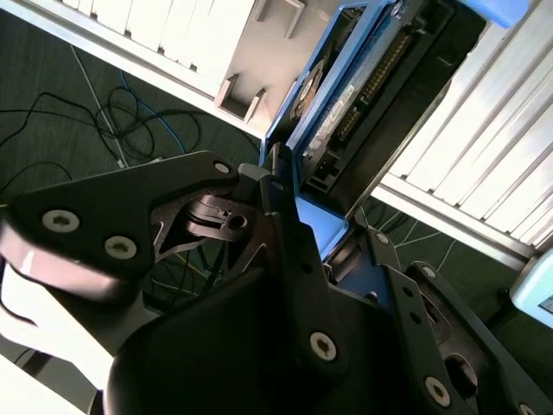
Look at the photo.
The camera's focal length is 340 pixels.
Question: How far back from point column 441, row 188 is point column 154, row 115 along the optical axis? Round it.
Answer: 86 centimetres

Question: Which of point column 488, row 84 and point column 64, row 56 is at the greater distance from the camera?
Answer: point column 64, row 56

Question: I want the one farther from the camera, point column 81, row 218 or point column 71, row 108.
Answer: point column 71, row 108

Question: Estimate the real-world distance between point column 488, row 84 and point column 64, row 56. Round it.
Answer: 136 centimetres

Question: Estimate how far from the lens point column 110, row 144 is. Round it.
Answer: 135 centimetres

